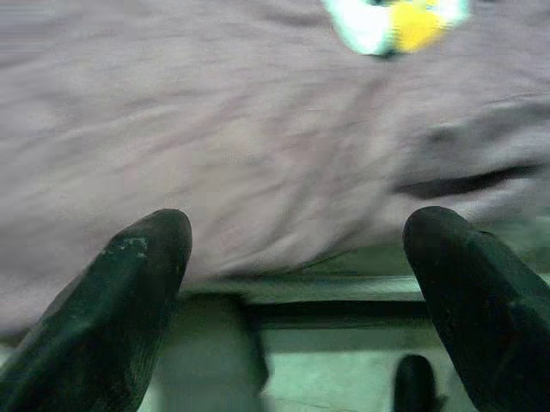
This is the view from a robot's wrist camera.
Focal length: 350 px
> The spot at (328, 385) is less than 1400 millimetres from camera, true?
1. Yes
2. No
1
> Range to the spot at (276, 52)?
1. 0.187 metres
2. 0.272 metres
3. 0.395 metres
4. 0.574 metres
1
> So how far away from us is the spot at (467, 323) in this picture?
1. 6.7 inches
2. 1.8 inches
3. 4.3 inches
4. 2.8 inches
4
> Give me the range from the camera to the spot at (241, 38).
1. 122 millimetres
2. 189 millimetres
2
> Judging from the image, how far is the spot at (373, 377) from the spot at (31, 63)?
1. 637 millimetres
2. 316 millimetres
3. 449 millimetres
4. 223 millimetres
1
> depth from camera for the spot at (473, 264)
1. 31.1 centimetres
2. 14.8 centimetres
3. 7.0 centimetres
3
